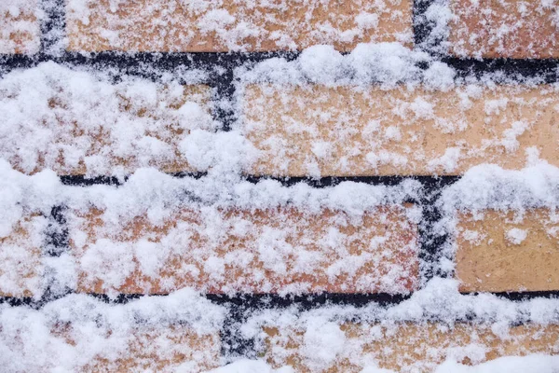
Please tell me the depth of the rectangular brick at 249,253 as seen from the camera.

452 mm

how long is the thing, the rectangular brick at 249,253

210 mm

